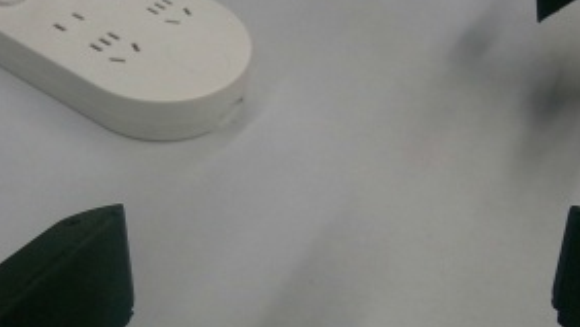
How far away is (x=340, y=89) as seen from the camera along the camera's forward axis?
298 millimetres

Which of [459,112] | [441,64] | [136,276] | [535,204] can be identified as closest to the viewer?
[136,276]

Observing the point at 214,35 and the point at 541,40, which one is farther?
the point at 541,40

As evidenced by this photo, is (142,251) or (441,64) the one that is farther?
(441,64)

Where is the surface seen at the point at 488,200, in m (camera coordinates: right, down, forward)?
(0.118, 0.022, 0.261)

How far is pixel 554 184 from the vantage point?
0.279m

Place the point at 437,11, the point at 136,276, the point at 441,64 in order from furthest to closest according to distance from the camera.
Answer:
the point at 437,11
the point at 441,64
the point at 136,276

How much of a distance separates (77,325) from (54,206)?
0.160m

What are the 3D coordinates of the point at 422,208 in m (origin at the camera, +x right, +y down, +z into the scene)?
(0.075, 0.026, 0.249)

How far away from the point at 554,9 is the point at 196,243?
0.268 metres

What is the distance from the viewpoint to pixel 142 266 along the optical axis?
0.657ft

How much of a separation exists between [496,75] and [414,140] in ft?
0.366

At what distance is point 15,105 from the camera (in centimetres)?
24.2

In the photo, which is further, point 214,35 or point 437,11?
point 437,11

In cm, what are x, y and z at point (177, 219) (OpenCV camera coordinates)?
(-5.5, 2.7, 21.8)

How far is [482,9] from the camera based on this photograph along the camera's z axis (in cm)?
39.5

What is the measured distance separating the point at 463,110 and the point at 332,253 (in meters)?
0.155

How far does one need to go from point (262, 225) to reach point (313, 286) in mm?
40

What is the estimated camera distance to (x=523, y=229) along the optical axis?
0.252 meters

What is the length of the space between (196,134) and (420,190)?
0.131 meters

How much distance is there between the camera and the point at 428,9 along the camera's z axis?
379 millimetres

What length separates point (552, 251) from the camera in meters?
0.246

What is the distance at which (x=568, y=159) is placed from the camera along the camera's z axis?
29.6cm
